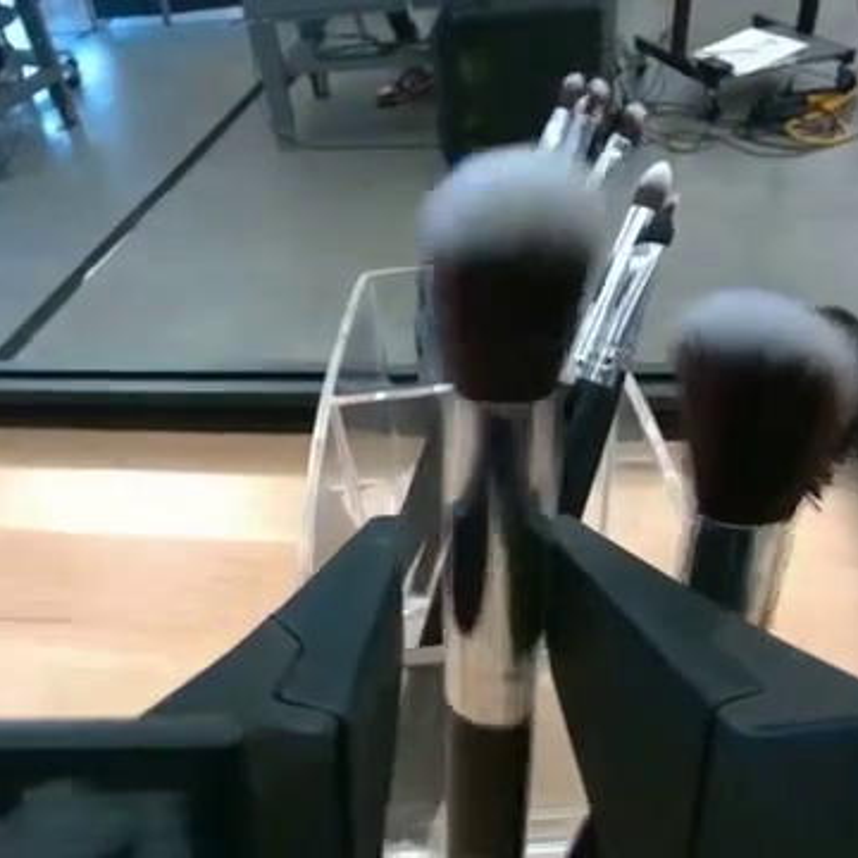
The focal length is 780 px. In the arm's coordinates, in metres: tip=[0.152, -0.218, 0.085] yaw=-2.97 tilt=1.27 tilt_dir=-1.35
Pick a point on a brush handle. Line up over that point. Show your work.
Brush handle: pixel (487, 573)
Spot straight below the gripper: (485, 553)
Gap right in the picture ~ 0.001 m
Gap up in the picture ~ -0.014 m
Picture right, in the arm's axes = (cos(yaw), sin(yaw)) = (cos(-2.97), sin(-2.97)) = (-0.985, -0.171)
Picture up, in the arm's axes = (-sin(yaw), cos(yaw)) = (0.171, -0.985)
Move = gap right * picture right + gap up * picture up = 0.001 * (-0.985, -0.171) + (-0.014) * (0.171, -0.985) = (-0.003, 0.014) m
Goal = tip + move = (0.152, -0.218) + (-0.003, 0.014) = (0.149, -0.204) m
Distance to move = sqrt((-0.003)**2 + 0.014**2) = 0.014 m
Lined up to begin with (within 0.02 m)? 0.014 < 0.02, so yes
